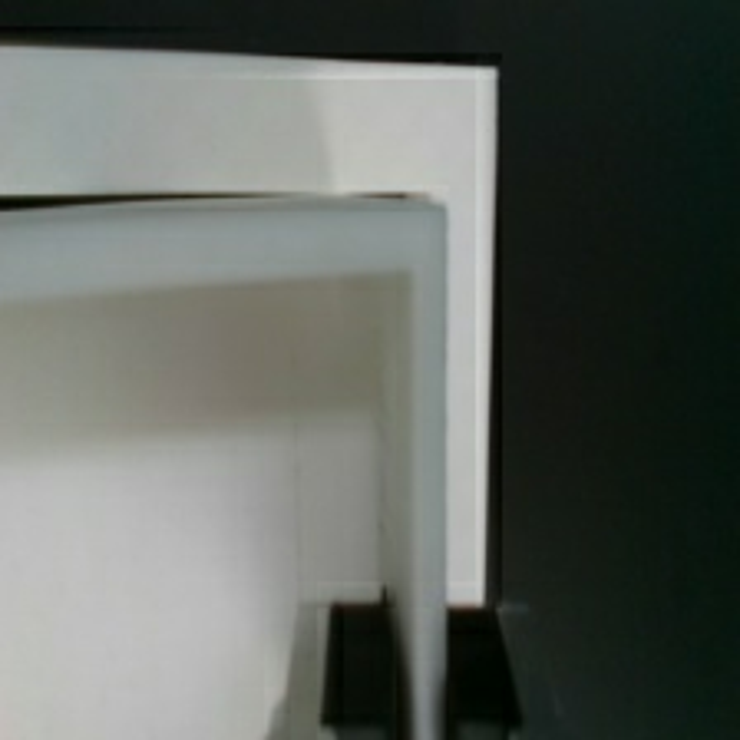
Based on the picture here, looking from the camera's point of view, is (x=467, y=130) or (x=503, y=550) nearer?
(x=467, y=130)

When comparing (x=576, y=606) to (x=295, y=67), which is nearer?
(x=295, y=67)

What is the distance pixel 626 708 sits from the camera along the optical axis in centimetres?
22.1

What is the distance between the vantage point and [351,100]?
0.146 meters

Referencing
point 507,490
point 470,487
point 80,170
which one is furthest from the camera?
point 507,490

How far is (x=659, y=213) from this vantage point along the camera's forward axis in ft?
0.660

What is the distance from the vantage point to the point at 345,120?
146 mm

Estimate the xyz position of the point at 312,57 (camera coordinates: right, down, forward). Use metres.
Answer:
(-0.020, -0.056, 0.168)

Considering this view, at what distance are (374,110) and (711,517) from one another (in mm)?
177

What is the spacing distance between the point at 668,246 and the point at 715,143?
1.14 inches

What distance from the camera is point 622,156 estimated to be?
19.5cm

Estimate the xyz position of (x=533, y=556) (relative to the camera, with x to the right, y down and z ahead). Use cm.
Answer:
(6.2, 4.2, 20.4)

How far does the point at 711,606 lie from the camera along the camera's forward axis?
0.225 metres

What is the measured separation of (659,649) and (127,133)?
0.227m

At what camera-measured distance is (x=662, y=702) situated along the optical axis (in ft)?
0.736

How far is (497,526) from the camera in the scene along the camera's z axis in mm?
200

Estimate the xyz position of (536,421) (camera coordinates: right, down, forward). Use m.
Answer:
(0.061, 0.012, 0.199)

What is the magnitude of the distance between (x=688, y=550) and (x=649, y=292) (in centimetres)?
6.7

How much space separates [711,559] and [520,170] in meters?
0.130

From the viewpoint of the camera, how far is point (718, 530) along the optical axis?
22.2 cm

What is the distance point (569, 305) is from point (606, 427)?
3.3cm

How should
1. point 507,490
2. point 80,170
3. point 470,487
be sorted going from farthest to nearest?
1. point 507,490
2. point 470,487
3. point 80,170

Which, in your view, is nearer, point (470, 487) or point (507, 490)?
point (470, 487)
